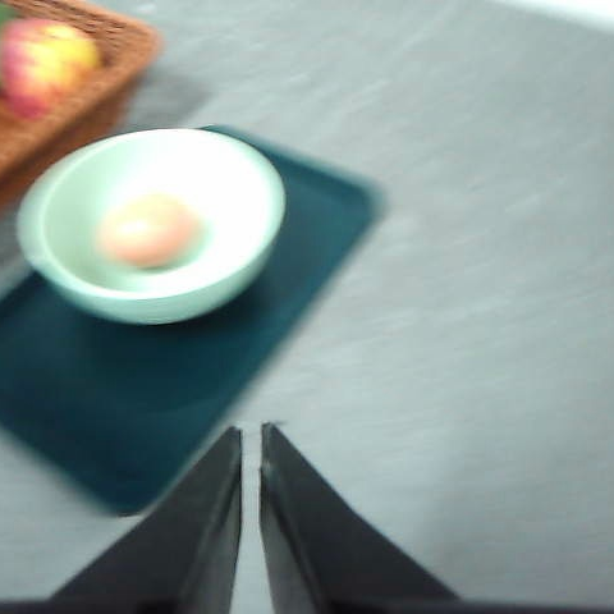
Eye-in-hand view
### vertically in the picture, does the tray near <113, 399> go down or up to reach the bowl near <211, 172>?
up

### Is the bowl near <211, 172> to the left or right of the tray near <113, 399> in the image?
right

### quick one: in the image, would the tray near <113, 399> go down or up to get to the egg?
up

### Looking at the gripper camera image, is the egg wider than 10 centimeters? Yes or no?
no

### which way must the egg travel sideways to end up centred in the photo?
right

